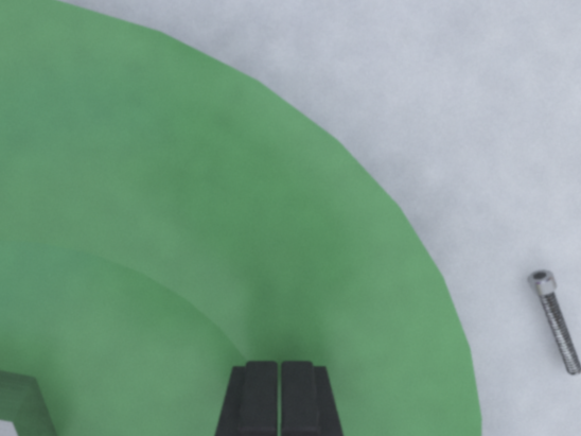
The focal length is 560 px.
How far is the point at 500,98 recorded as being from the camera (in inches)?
5.14

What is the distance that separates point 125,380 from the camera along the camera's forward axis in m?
0.13

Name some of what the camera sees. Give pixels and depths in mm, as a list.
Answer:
- bolt [555, 317]: 143 mm

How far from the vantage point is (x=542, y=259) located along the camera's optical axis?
5.66 inches

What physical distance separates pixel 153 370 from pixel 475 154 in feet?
0.30

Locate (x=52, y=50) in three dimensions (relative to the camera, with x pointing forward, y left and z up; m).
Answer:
(0.100, 0.043, 0.030)

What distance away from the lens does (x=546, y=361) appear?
152mm

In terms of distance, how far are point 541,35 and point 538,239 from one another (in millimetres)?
49

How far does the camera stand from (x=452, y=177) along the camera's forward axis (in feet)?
0.44

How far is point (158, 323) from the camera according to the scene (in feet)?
0.41

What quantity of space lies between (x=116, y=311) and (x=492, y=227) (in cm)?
9.2

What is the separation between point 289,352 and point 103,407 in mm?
45

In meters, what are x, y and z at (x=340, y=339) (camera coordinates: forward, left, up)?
(0.128, -0.011, -0.028)

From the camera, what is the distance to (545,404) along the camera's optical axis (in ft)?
0.51

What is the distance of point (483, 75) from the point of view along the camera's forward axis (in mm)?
128
